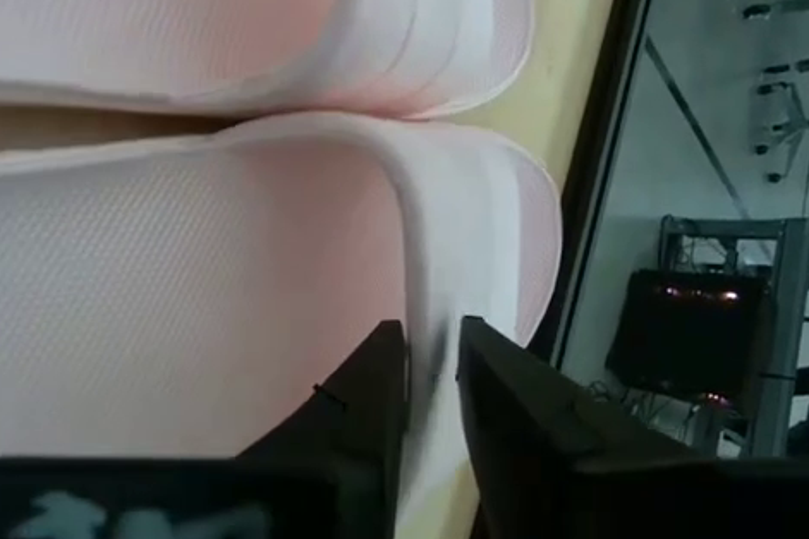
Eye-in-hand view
what's the side-to-side gap from the fingers to the pink slide seen at (176, 23)
Tell me briefly. -> That's 0.050 meters left.
up or down in the cam view to aim at the pink slide seen at (176, 23)
Tell me briefly. -> Looks like up.
how far forward along the approach axis is the pink slide seen at (176, 23) relative to the finger tips
Tell me briefly. -> 0.024 meters more.
